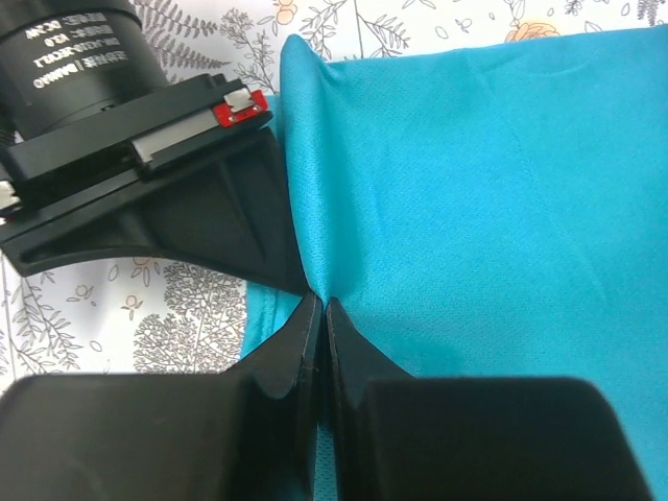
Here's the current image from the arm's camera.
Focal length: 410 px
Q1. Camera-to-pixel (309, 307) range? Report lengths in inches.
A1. 5.0 inches

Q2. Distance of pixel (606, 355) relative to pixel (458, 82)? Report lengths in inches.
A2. 5.6 inches

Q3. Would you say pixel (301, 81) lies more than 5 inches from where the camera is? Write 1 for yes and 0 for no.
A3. 1

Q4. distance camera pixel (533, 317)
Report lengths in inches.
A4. 7.2 inches

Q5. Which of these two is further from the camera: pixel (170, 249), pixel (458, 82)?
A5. Pixel (458, 82)

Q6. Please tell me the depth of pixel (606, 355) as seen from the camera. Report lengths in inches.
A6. 7.0 inches

